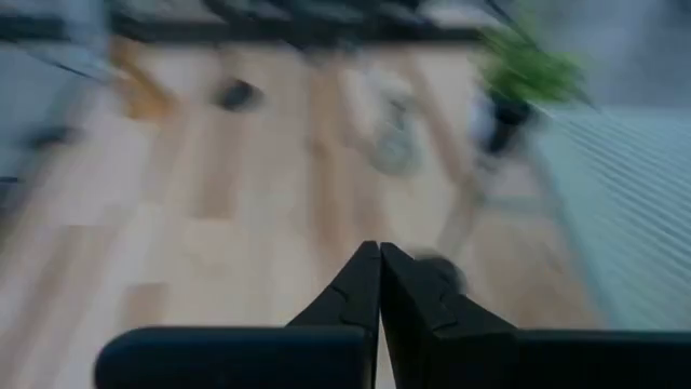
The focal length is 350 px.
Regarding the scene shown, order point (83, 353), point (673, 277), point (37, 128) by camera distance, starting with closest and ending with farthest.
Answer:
point (673, 277), point (83, 353), point (37, 128)

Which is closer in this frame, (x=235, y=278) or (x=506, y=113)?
(x=235, y=278)

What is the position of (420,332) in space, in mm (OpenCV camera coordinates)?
(14, 25, 63)

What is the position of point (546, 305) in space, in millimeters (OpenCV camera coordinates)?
(199, 108, 345)

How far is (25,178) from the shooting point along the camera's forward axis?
1.318 ft

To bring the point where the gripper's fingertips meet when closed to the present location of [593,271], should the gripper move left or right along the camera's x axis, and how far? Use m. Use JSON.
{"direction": "right", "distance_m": 0.143}

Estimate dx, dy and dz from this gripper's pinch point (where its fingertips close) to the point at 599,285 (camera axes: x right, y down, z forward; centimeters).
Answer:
(14.2, 3.5, 10.0)

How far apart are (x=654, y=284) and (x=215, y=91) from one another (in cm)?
55.8

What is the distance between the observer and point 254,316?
31.7 centimetres

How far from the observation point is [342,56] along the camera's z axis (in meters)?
0.645

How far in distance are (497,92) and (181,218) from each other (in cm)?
39.3

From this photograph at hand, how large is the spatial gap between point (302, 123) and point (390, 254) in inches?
17.13

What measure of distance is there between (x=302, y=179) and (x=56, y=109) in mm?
371

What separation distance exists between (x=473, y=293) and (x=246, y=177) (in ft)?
0.939

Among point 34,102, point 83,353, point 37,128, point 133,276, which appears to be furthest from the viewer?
point 34,102

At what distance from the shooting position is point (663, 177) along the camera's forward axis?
0.275 m

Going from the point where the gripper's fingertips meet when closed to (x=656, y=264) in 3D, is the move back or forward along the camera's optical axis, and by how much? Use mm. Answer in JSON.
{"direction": "forward", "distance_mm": 111}

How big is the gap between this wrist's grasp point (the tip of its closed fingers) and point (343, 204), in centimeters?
30.3

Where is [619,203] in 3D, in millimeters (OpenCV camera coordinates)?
(199, 6, 252)

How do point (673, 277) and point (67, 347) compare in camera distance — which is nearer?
point (673, 277)

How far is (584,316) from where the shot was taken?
1.113 feet

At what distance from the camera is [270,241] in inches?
14.59

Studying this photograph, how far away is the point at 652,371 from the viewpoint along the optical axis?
34 millimetres

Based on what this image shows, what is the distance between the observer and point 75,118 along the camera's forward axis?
478 millimetres

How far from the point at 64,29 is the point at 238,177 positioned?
478 mm

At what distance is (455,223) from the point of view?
0.406 metres

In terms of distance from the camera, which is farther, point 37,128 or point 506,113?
point 37,128
